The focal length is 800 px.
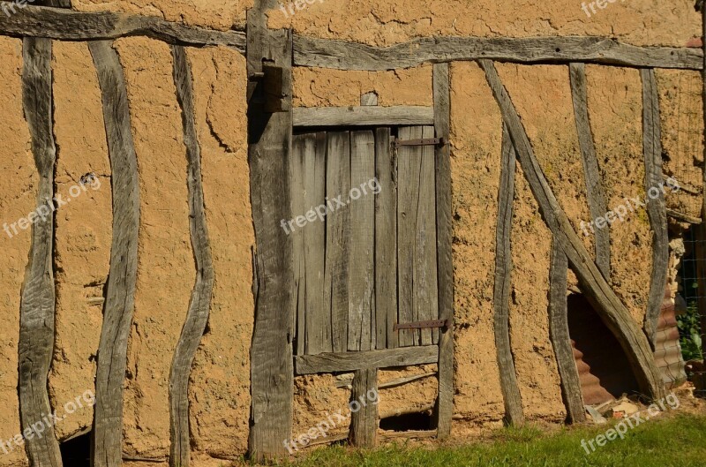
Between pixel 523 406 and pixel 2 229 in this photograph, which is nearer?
pixel 2 229

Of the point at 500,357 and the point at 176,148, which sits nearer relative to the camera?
the point at 176,148

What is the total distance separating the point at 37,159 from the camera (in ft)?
15.9

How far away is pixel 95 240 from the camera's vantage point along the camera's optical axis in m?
5.01

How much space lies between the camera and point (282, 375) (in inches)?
223

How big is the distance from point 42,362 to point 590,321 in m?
4.52

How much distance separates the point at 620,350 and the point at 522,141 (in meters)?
2.21

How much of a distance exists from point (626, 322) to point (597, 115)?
176 cm

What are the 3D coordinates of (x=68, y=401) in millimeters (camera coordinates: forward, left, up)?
(4965, 1761, -1037)

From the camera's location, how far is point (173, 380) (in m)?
5.29

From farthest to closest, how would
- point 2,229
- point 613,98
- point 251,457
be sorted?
point 613,98 > point 251,457 > point 2,229

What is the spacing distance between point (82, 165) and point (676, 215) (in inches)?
194

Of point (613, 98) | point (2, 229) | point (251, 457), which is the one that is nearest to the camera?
point (2, 229)

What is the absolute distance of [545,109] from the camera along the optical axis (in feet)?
21.0

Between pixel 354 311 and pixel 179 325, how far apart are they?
1.30 m

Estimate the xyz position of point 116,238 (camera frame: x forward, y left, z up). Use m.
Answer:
(5.09, 1.50, -0.03)

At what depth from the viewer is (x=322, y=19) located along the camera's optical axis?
569 centimetres

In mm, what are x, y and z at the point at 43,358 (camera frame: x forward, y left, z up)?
(4887, 1883, -763)

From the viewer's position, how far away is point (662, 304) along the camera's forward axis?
701 centimetres

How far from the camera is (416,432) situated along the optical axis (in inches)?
243

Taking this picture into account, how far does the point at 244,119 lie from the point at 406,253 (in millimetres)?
1576

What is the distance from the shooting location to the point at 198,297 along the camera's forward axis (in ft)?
17.5
